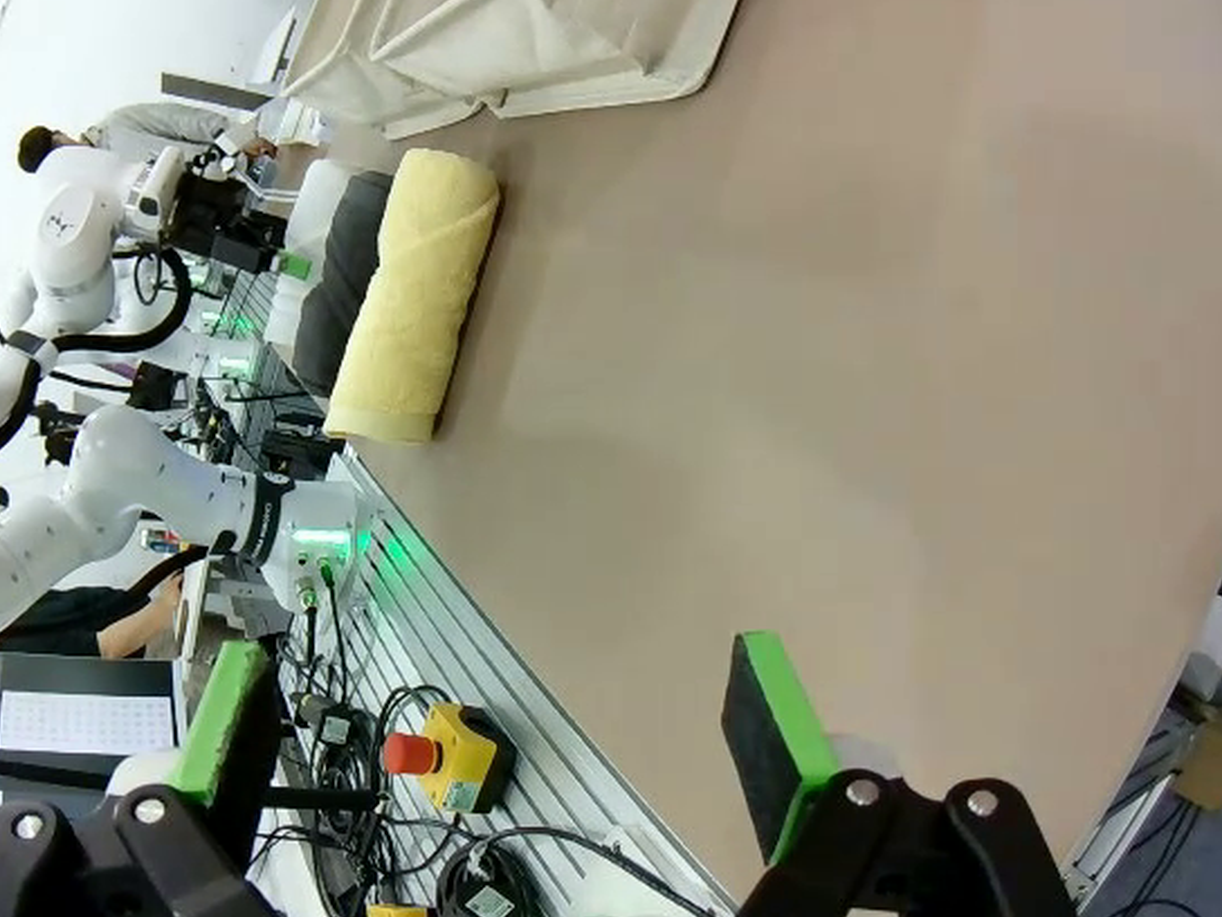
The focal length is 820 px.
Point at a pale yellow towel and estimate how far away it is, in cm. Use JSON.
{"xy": [409, 295], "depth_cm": 55.8}
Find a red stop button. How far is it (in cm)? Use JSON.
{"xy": [425, 745], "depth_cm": 67.2}
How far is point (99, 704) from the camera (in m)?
1.214
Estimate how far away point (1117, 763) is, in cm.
17.5
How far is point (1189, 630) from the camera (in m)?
0.166
